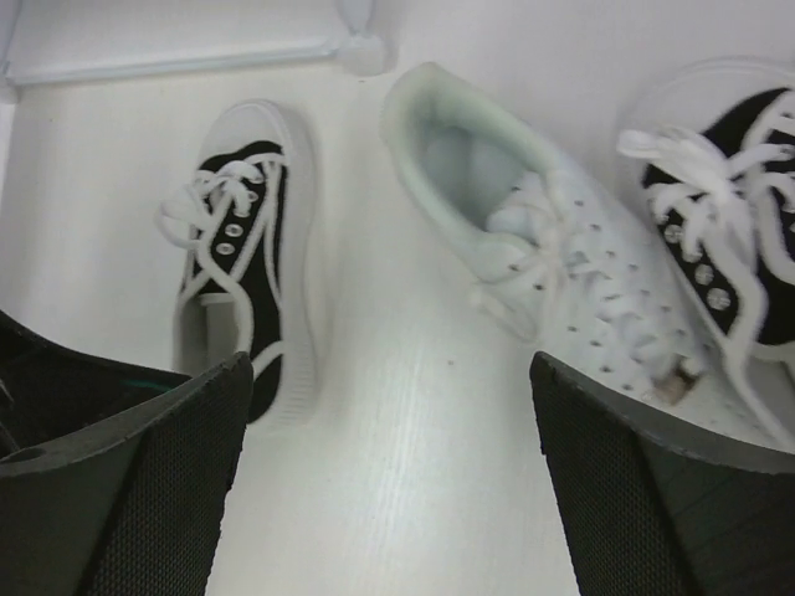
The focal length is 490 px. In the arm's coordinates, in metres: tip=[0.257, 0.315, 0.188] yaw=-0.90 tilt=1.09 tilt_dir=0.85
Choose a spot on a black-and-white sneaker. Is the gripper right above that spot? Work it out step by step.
Black-and-white sneaker: pixel (246, 205)
Going straight down, the gripper lands at: (478, 380)
Gap right in the picture ≈ -0.131 m
Gap up in the picture ≈ 0.109 m
Picture right, in the arm's axes = (cos(yaw), sin(yaw)) = (cos(-0.90), sin(-0.90)) = (0.622, -0.783)
Picture up, in the arm's axes = (-sin(yaw), cos(yaw)) = (0.783, 0.622)
Move = gap right * picture right + gap up * picture up = -0.131 * (0.622, -0.783) + 0.109 * (0.783, 0.622) = (0.004, 0.170) m
New position = tip + move = (0.257, 0.315) + (0.004, 0.170) = (0.261, 0.485) m
Distance to move = sqrt(0.004^2 + 0.170^2) = 0.170 m
Lined up (within 0.02 m)? 0.170 >= 0.02, so no
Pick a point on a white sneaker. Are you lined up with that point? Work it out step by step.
White sneaker: pixel (573, 273)
Going straight down, the gripper lands at: (478, 380)
Gap right in the picture ≈ 0.058 m
Gap up in the picture ≈ 0.043 m
Picture right, in the arm's axes = (cos(yaw), sin(yaw)) = (cos(-0.90), sin(-0.90)) = (0.622, -0.783)
Picture up, in the arm's axes = (-sin(yaw), cos(yaw)) = (0.783, 0.622)
Move = gap right * picture right + gap up * picture up = 0.058 * (0.622, -0.783) + 0.043 * (0.783, 0.622) = (0.070, -0.019) m
New position = tip + move = (0.257, 0.315) + (0.070, -0.019) = (0.327, 0.296) m
Distance to move = sqrt(0.070^2 + (-0.019)^2) = 0.073 m
Lined up (within 0.02 m)? 0.073 >= 0.02, so no
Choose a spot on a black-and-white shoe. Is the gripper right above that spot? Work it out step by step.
Black-and-white shoe: pixel (718, 185)
Going straight down, the gripper lands at: (478, 380)
Gap right in the picture ≈ 0.124 m
Gap up in the picture ≈ 0.083 m
Picture right, in the arm's axes = (cos(yaw), sin(yaw)) = (cos(-0.90), sin(-0.90)) = (0.622, -0.783)
Picture up, in the arm's axes = (-sin(yaw), cos(yaw)) = (0.783, 0.622)
Move = gap right * picture right + gap up * picture up = 0.124 * (0.622, -0.783) + 0.083 * (0.783, 0.622) = (0.142, -0.045) m
New position = tip + move = (0.257, 0.315) + (0.142, -0.045) = (0.399, 0.270) m
Distance to move = sqrt(0.142^2 + (-0.045)^2) = 0.149 m
Lined up (within 0.02 m)? 0.149 >= 0.02, so no
